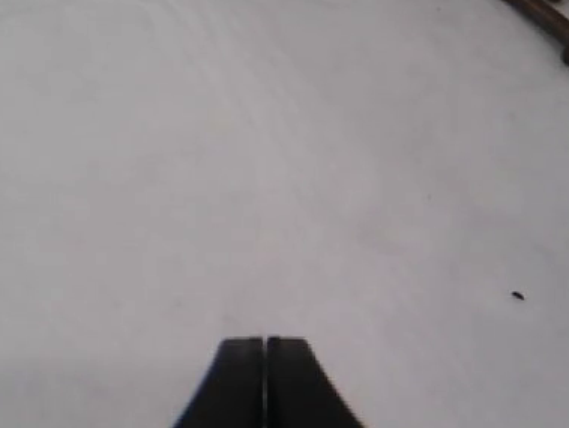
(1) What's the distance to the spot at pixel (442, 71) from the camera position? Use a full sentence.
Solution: The distance from the camera to the spot at pixel (442, 71) is 30.8 centimetres.
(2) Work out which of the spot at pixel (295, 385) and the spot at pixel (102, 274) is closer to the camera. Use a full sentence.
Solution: Out of the spot at pixel (295, 385) and the spot at pixel (102, 274), closest to the camera is the spot at pixel (295, 385).
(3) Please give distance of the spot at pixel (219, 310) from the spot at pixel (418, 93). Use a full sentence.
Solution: The distance separating the spot at pixel (219, 310) and the spot at pixel (418, 93) is roughly 13.0 centimetres.
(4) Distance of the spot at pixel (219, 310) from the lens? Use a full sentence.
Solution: The spot at pixel (219, 310) sits 22.1 centimetres from the camera.
